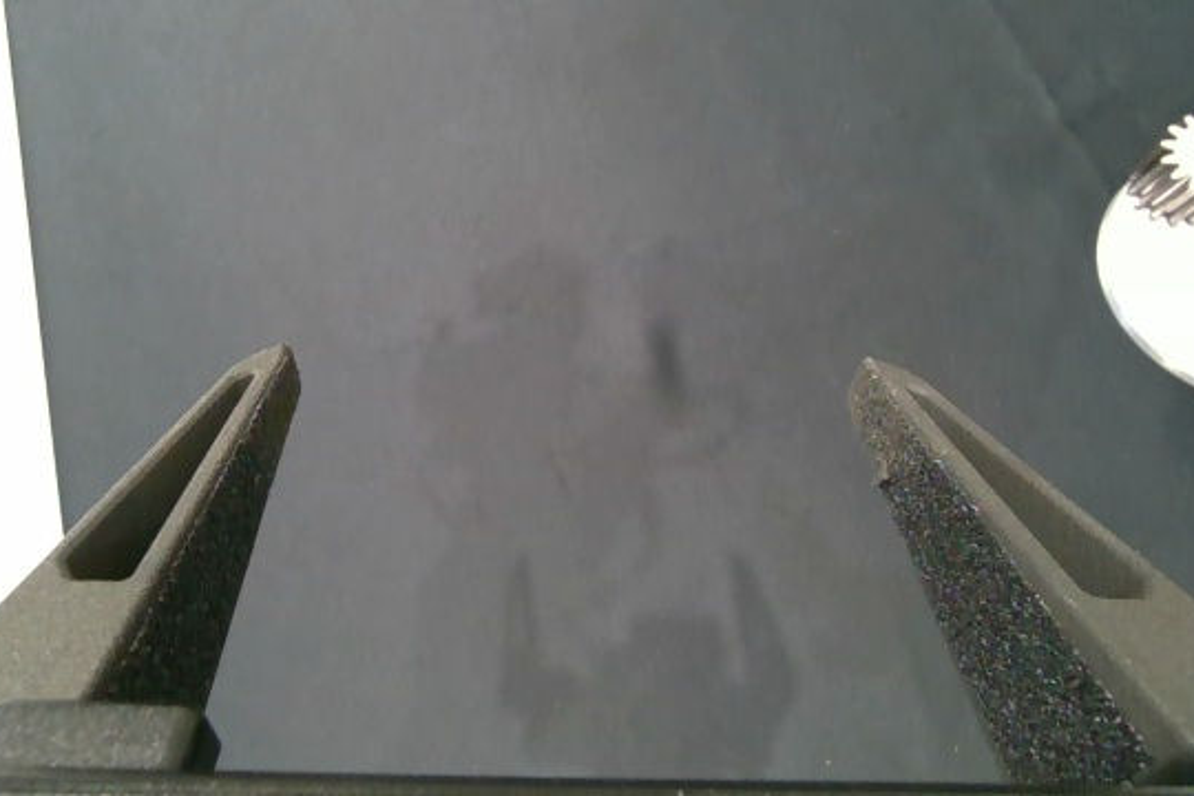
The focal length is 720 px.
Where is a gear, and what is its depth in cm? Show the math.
Location: (1175, 184)
Opposite edges: (1175, 124), (1175, 222)
Size in the image = 222 − 124 = 98 px
Physical size ≈ 4.5 cm
Depth = focal length × physical size / size in the image = 720 × 4.5 / 98 = 33.1 cm
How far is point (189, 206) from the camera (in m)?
0.448
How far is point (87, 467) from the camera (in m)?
0.411
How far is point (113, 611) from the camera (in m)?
0.072
